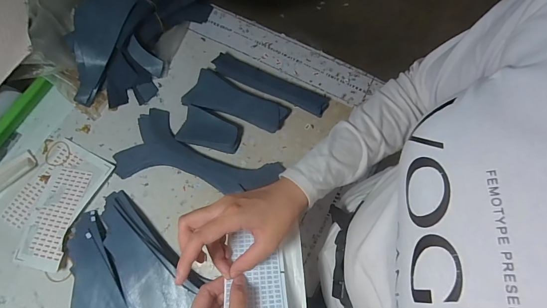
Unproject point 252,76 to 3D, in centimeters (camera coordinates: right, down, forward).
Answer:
(-3.6, -13.1, 55.6)

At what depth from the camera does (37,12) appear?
0.469 meters

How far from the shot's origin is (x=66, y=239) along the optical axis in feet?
1.547

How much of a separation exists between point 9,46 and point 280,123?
42.7 cm

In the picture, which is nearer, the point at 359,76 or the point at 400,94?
the point at 400,94

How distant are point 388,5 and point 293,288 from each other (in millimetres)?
1681

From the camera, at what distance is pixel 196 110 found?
526 mm

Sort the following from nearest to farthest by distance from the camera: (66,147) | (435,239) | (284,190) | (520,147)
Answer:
(520,147) < (435,239) < (284,190) < (66,147)

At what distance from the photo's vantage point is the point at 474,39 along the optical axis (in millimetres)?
286

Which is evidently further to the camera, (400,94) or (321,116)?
(321,116)

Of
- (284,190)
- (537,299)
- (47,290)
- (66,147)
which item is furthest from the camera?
(66,147)

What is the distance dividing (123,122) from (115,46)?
0.397 ft

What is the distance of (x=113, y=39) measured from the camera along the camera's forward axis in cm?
51.8

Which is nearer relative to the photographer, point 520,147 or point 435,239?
point 520,147

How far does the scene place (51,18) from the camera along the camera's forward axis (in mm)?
483

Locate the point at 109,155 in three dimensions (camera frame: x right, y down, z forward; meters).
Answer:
(-0.261, 0.002, 0.522)

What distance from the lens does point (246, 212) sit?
0.309 meters

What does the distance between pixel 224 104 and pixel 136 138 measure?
0.153 m

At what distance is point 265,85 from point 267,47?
81 millimetres

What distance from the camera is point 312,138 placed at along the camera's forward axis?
0.530 m

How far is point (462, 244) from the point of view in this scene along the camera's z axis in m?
0.182

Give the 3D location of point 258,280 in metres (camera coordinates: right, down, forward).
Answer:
(-0.016, 0.134, 0.349)

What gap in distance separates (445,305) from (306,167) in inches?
7.56
